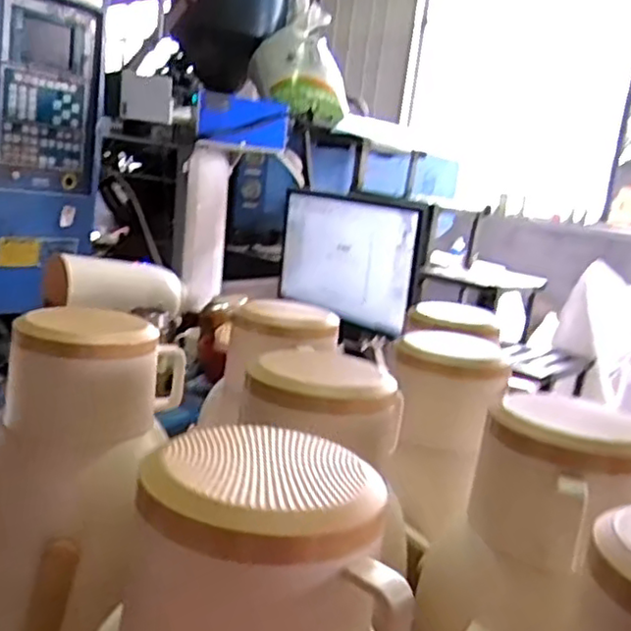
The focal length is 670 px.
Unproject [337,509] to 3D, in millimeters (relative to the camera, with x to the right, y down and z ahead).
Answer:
(8, 76, 261)

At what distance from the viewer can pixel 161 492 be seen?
24.7 cm

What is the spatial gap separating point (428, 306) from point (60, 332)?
422 mm

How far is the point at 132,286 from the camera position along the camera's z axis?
5.086 ft

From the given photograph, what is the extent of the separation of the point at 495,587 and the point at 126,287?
1.292 meters

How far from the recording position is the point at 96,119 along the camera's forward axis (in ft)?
5.984

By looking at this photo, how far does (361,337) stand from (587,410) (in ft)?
3.687

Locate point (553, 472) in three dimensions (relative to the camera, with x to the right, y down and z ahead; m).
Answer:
(0.131, 0.086, 0.368)

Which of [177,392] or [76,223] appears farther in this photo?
[76,223]

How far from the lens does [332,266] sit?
154.0cm

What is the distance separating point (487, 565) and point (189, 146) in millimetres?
1459

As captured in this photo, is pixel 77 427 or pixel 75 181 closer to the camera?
pixel 77 427

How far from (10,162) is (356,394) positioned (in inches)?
60.99

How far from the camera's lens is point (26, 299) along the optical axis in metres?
1.795

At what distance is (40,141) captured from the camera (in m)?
1.727

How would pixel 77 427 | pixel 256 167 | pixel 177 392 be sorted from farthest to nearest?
pixel 256 167 → pixel 177 392 → pixel 77 427

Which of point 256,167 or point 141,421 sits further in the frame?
point 256,167

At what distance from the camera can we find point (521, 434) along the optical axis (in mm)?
394

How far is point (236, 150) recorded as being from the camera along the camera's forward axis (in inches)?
66.56

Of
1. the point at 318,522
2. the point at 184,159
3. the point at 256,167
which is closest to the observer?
the point at 318,522

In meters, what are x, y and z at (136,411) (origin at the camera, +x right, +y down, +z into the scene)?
(-0.133, 0.071, 0.496)

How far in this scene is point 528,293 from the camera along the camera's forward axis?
111.90 inches

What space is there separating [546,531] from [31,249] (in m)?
1.683
